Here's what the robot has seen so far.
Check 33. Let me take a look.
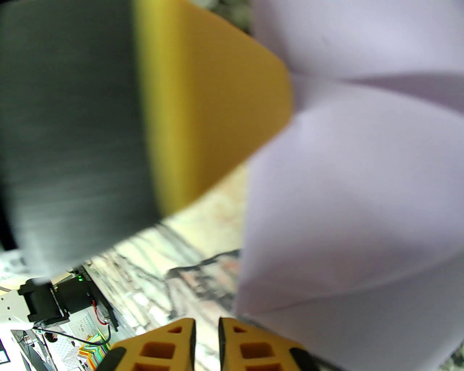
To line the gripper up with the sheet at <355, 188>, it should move 0.03 metres right and 0.06 metres up.
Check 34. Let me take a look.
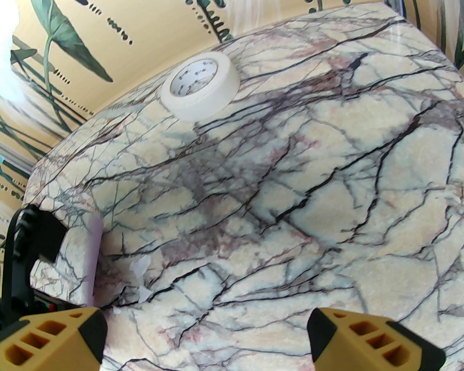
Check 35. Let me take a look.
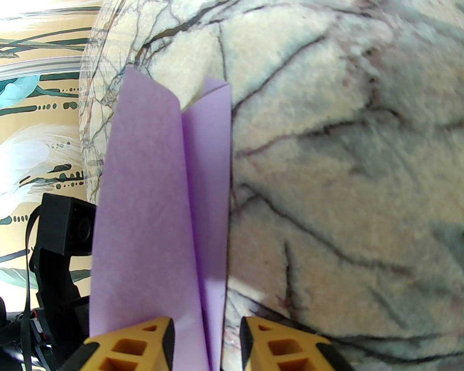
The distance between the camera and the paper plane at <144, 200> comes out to 0.09 metres.
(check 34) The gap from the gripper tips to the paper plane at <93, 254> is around 0.31 metres.
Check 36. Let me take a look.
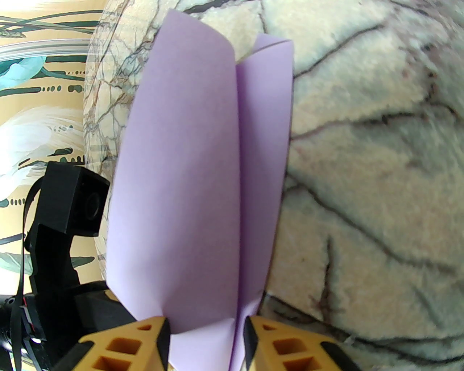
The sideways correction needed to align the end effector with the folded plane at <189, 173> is 0.01 metres left.
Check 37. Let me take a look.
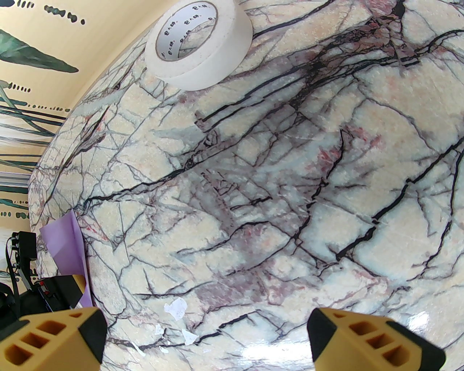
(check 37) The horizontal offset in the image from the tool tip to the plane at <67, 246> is 0.25 metres left.
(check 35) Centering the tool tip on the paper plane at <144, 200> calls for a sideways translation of 0.03 metres left.
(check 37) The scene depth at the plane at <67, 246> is 0.35 metres.
